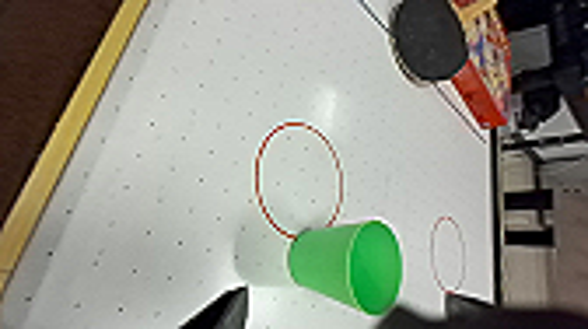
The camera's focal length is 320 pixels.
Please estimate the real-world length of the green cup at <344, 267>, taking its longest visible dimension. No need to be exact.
10 cm
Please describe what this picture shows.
A green cup lies on a white, dotted surface marked with red circles, with a black round object and a red and yellow box near the upper right and dark gripper tips at the bottom edge.
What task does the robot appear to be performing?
The gripper appears to be handling or approaching a green cup on an air hockey table.
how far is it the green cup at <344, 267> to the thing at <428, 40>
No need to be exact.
42 cm
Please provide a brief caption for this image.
Green cup on a white game table
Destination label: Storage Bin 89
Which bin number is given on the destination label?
Bin 89
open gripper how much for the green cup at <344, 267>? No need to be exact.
6 cm
